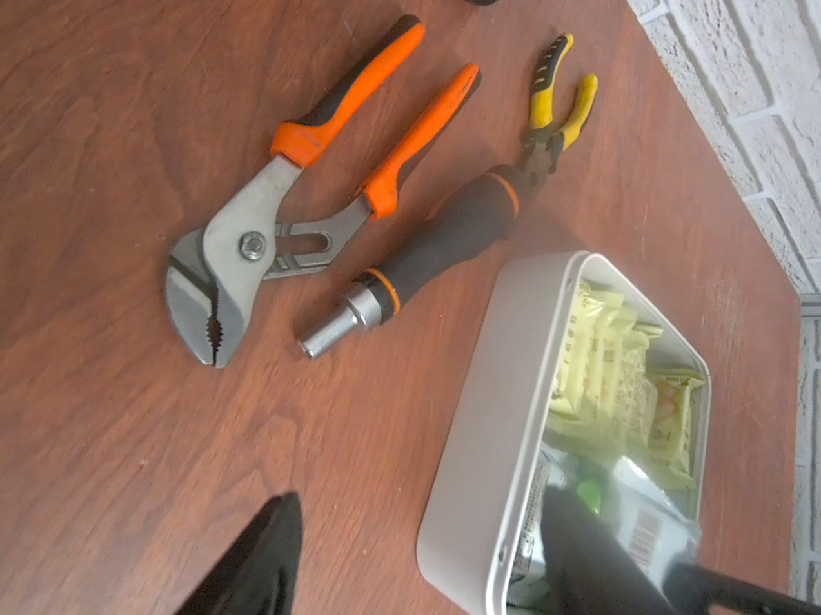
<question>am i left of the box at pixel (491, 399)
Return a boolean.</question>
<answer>True</answer>
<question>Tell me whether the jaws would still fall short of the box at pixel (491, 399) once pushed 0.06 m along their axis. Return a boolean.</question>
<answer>True</answer>
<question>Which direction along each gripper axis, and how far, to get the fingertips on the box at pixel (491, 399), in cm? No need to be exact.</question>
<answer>The gripper should go 3 cm right, 8 cm down and 11 cm forward.</answer>
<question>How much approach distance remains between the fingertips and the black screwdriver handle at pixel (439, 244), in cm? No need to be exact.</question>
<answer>13 cm from the fingertips.</answer>
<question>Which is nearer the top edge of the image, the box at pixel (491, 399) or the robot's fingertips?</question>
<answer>The box at pixel (491, 399) is closer to the top edge than the robot's fingertips.</answer>
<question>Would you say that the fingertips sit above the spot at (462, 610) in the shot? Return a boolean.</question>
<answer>True.</answer>
